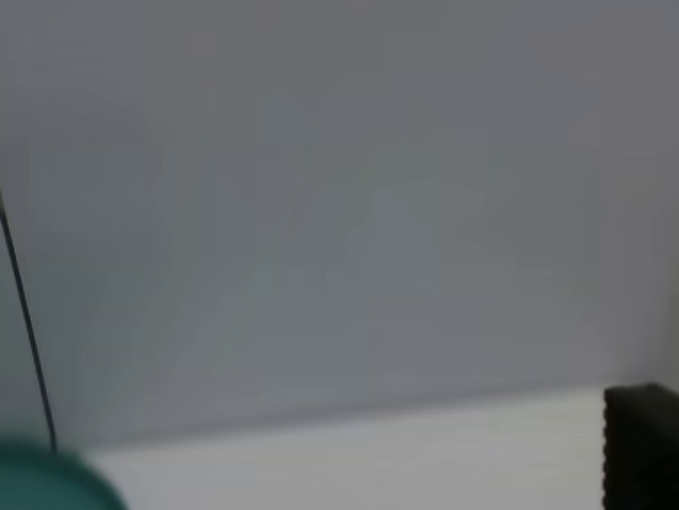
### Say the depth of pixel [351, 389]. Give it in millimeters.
About 710 mm.

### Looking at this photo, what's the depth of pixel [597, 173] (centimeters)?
About 63.9 cm.

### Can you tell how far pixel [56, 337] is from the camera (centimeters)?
About 65.4 cm.

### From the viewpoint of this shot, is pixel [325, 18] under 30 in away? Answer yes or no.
Yes.

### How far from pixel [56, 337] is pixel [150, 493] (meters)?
About 0.113 m.

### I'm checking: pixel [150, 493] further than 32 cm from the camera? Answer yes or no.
Yes.

